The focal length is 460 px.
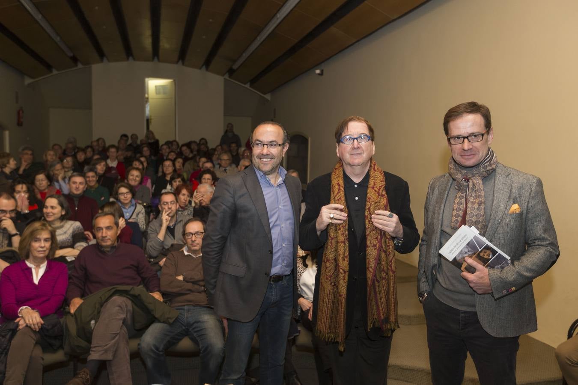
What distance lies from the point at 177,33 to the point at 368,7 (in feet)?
18.2

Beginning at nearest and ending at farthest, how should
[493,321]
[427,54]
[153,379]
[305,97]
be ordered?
1. [493,321]
2. [153,379]
3. [427,54]
4. [305,97]

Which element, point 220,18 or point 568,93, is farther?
point 220,18

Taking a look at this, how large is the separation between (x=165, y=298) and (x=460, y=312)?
2.18 m

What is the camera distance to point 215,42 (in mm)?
10344

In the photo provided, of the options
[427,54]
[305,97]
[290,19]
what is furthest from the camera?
[305,97]

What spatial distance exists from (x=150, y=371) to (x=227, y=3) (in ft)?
21.1

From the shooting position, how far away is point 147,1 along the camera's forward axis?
26.2ft

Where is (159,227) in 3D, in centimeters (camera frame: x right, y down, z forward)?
(-115, 31, 408)

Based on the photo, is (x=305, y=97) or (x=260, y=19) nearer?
(x=260, y=19)

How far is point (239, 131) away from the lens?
1518cm

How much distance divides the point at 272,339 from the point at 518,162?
8.90 feet

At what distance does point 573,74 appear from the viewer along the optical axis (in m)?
3.27

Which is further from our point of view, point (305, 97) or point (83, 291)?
point (305, 97)

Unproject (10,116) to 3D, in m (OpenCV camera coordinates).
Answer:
(-6.31, -1.72, 10.43)

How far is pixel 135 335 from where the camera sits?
3057 mm

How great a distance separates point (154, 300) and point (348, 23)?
16.6ft

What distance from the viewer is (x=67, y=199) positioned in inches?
187

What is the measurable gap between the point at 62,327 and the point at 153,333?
22.7 inches

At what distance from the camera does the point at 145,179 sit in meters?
6.34

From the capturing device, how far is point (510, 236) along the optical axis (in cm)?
172

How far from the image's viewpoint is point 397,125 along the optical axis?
5871 millimetres

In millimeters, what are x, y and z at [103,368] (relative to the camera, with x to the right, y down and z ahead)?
(-1330, 1265, 3291)
